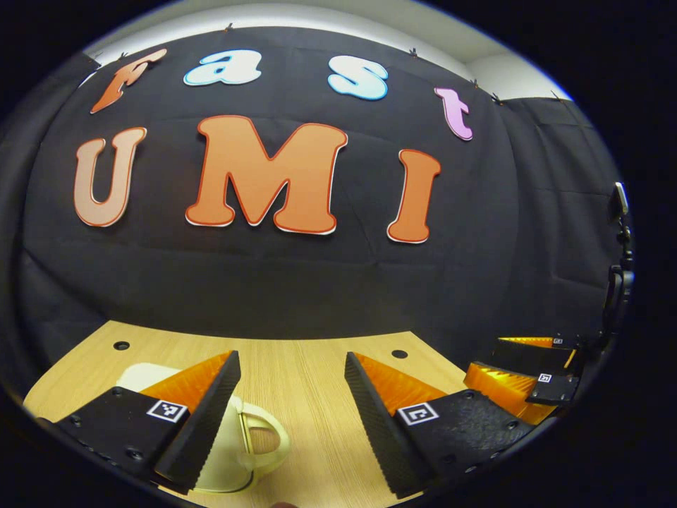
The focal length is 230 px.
Query: How far back from the lens is the surface at (163, 119)?
Result: 36.8 cm or so.
Query: Of the surface at (398, 272) and the surface at (352, 171), which has the smaller depth?
Result: the surface at (352, 171)
Query: Checking: how far is the surface at (414, 363) from my camera right now?
Result: 70.9 cm.
Query: From this vantage point, how far off is the surface at (348, 255)?
Result: Estimated at 66.8 cm.
Query: Estimate the distance between the camera and the surface at (323, 128).
Result: Maybe 52.6 cm.
Query: Say whether the surface at (218, 269) is located less than 30 cm from the camera that shot this. (Y/N)
Result: N
